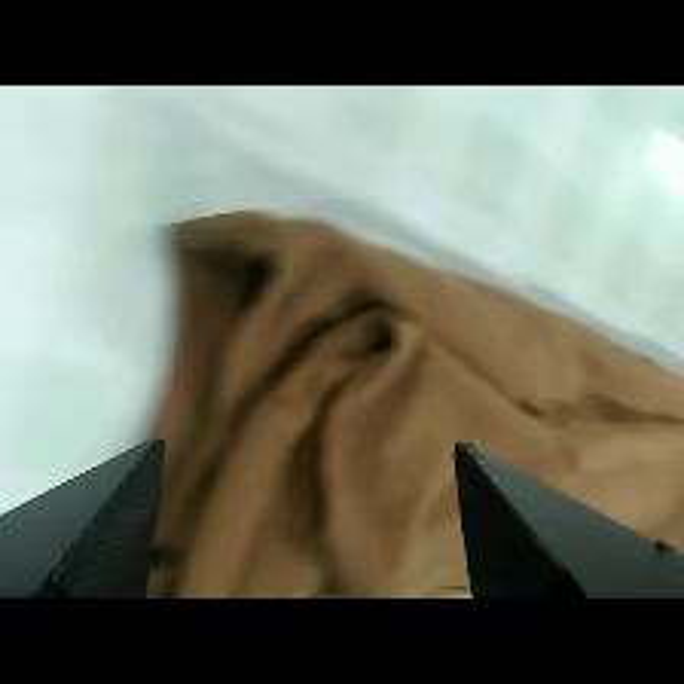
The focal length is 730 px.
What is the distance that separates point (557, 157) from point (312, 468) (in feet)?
0.636

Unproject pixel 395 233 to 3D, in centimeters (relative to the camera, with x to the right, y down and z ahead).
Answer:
(3.2, -5.1, 30.8)

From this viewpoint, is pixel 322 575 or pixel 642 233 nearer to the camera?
pixel 322 575

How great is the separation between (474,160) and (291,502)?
17.0 centimetres

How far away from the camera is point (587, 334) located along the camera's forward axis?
17.05 inches

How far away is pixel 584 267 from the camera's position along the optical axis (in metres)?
0.410

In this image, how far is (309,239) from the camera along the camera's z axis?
0.280 metres

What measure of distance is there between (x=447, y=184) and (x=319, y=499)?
0.148m

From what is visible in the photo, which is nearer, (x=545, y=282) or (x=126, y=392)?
(x=126, y=392)

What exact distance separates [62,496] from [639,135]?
15.65 inches

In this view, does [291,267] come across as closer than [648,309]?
Yes

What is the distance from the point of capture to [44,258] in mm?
220

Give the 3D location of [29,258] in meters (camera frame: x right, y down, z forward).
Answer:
(-0.086, -0.028, 0.218)

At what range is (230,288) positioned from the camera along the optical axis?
0.267m

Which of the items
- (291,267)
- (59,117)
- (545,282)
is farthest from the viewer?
(545,282)

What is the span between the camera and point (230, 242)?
0.259m

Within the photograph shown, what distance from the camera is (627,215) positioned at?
42.1cm

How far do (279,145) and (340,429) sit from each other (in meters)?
0.126

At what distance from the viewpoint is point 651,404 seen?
49.2 cm

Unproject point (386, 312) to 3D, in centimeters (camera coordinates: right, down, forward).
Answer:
(2.9, -1.8, 31.8)

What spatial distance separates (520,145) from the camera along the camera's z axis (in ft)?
1.114

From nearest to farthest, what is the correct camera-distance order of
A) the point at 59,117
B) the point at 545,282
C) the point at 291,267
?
the point at 59,117
the point at 291,267
the point at 545,282

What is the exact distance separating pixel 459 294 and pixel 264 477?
0.126 metres
